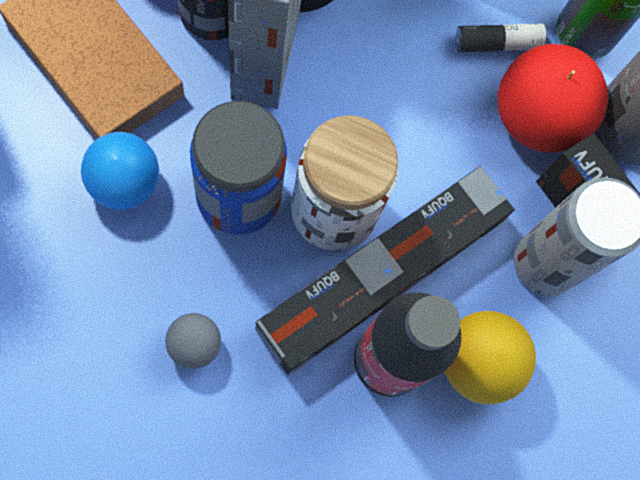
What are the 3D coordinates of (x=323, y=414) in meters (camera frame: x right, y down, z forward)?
(0.003, 0.127, 0.691)

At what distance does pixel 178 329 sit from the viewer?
2.171 ft

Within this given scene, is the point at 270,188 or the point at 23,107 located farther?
the point at 23,107

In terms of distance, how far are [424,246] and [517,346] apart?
100 millimetres

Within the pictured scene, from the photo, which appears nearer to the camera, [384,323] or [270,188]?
[384,323]

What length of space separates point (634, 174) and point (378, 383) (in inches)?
11.08

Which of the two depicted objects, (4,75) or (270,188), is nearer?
(270,188)

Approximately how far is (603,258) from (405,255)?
0.475 ft

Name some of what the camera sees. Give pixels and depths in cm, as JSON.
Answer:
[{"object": "bottle", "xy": [408, 344], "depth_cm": 56.4}, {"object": "ball", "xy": [193, 340], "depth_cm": 65.8}]

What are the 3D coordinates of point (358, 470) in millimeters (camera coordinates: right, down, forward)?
(28, 166, 683)

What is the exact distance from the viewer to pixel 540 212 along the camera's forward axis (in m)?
0.74

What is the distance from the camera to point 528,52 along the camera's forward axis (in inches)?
28.21

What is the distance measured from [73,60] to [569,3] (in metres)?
0.39

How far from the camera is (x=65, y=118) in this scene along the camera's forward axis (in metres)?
0.73

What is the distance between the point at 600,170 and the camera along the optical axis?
2.252 ft

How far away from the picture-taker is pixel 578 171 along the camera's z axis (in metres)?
0.69

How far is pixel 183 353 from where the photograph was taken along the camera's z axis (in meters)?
0.66

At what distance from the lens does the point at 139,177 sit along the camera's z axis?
0.68m
